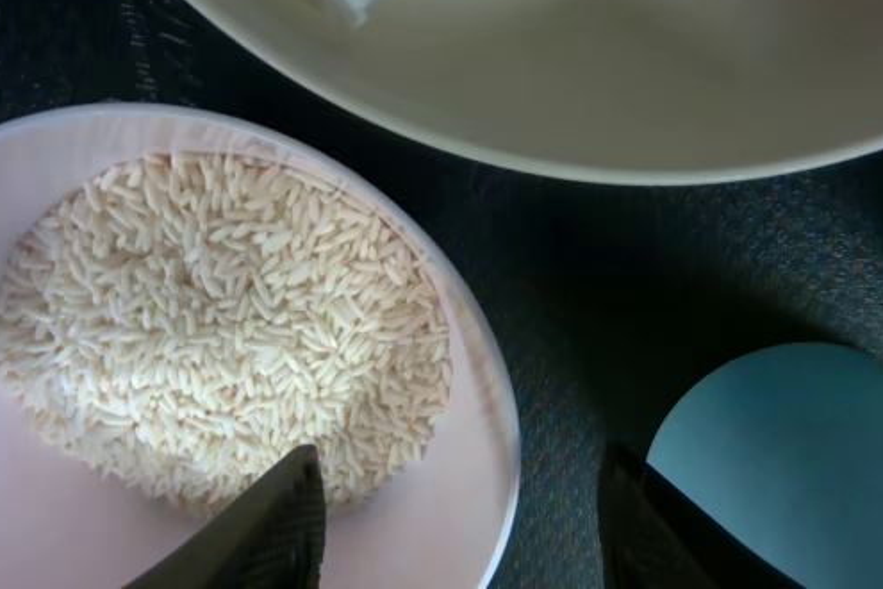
### Which sideways direction is away from the light blue cup at column 839, row 472 for the gripper, left or right?
left

### As seen from the wrist camera, should the white rice at column 220, row 327 be pushed left or right so that it lines up with the gripper?
right

### To drag the white rice at column 220, row 327 across to the light blue cup at column 839, row 472, does it go up or down in the image?
down

### Is the gripper's fingertip position past the white rice at column 220, row 327 after moving 8.1 cm forward? Reply YES or NO.
YES

